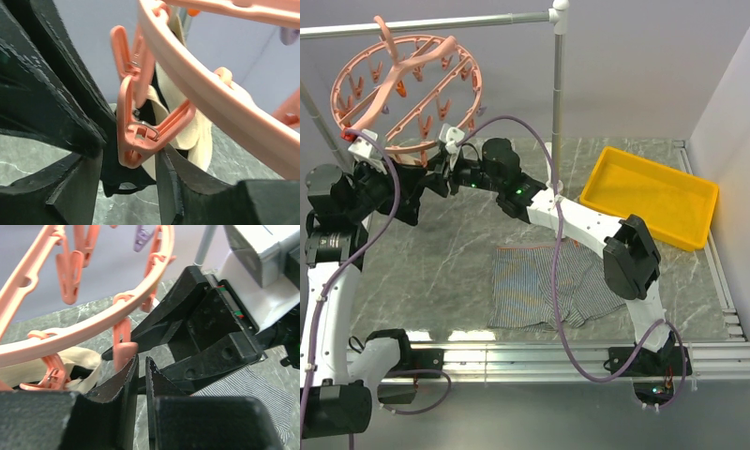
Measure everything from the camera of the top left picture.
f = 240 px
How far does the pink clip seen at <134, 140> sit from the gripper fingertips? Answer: Roughly 4.2 cm.
